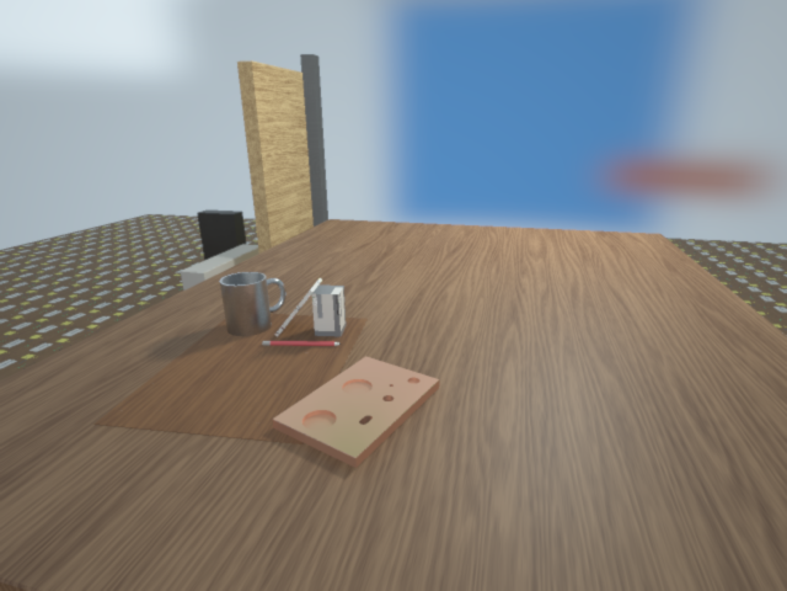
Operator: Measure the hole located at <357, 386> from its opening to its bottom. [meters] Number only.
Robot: 0.004
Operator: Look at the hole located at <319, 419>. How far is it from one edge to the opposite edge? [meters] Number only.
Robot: 0.039
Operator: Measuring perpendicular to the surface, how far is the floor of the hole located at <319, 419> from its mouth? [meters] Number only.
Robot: 0.006
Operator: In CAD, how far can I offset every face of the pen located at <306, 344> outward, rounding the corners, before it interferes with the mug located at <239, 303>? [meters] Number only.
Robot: 0.042
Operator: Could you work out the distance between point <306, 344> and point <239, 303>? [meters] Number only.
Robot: 0.132
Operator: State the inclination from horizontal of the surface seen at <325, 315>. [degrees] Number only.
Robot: 90
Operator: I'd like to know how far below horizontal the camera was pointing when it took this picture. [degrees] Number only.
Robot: 21
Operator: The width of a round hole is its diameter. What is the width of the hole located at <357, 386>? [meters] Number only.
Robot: 0.039
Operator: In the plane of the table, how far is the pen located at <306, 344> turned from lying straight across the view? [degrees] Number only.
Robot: 3
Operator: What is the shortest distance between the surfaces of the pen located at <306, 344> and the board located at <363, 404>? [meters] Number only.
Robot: 0.072
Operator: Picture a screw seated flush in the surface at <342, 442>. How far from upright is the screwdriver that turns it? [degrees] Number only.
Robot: 1
